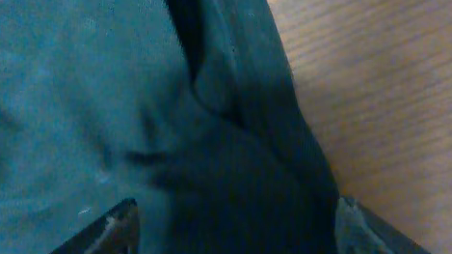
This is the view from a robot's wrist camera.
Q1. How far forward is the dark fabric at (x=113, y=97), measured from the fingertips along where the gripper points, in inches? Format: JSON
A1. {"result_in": 2.3}

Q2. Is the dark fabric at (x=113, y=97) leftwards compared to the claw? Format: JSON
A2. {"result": true}

